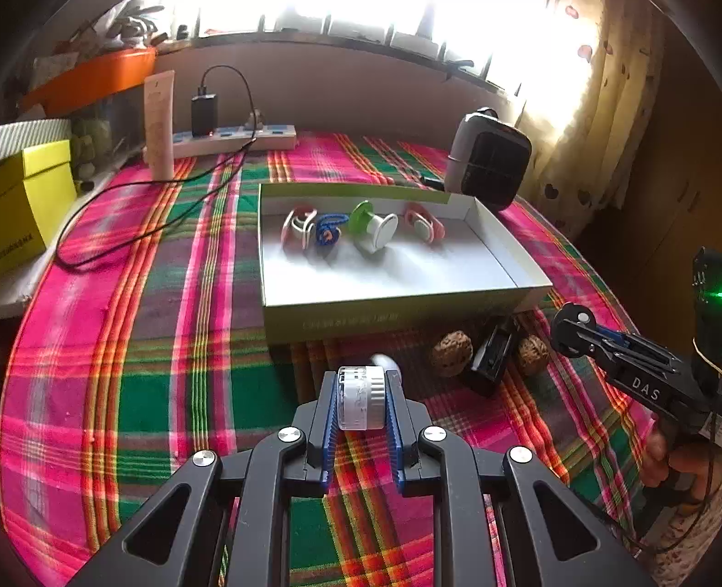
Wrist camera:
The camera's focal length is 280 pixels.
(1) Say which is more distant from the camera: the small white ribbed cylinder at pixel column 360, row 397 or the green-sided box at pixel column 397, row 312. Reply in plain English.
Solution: Comparing the green-sided box at pixel column 397, row 312 and the small white ribbed cylinder at pixel column 360, row 397, the more distant object is the green-sided box.
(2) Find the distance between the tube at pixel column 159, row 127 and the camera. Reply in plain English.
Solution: The z-distance from the camera to the tube at pixel column 159, row 127 is 22.7 cm.
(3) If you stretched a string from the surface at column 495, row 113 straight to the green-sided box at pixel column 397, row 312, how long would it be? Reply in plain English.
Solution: The direct distance between the surface at column 495, row 113 and the green-sided box at pixel column 397, row 312 works out to 36.2 cm.
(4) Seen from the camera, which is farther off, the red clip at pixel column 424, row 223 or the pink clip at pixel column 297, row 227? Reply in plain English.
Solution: Of the red clip at pixel column 424, row 223 and the pink clip at pixel column 297, row 227, the camera is farther from the red clip.
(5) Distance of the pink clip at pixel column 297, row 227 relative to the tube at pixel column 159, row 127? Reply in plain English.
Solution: Measured in 3D, the distance from the tube at pixel column 159, row 127 to the pink clip at pixel column 297, row 227 is 23.6 cm.
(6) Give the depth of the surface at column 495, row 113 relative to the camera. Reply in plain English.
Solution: The distance between the lens and the surface at column 495, row 113 is 32.2 cm.
